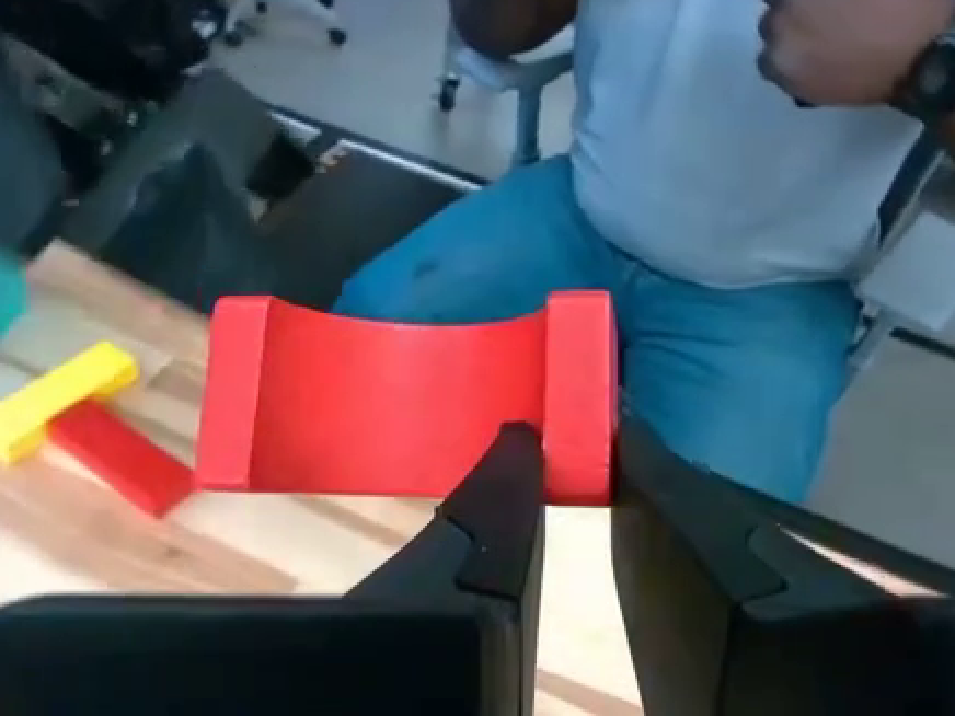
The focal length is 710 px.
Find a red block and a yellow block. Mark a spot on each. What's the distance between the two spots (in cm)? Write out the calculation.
Red block: pixel (88, 432), depth ~ 35.3 cm
Yellow block: pixel (97, 373), depth ~ 37.9 cm
Difference in the image plane ~ 3.0 cm
Depth difference = 37.9 - 35.3 = 2.6 cm
Distance = sqrt(difference in the image plane**2 + depth difference**2) = sqrt(3.0**2 + 2.6**2) = 4.0 cm
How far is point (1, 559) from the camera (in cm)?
31.3
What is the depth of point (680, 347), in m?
0.846
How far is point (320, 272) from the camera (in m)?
1.728
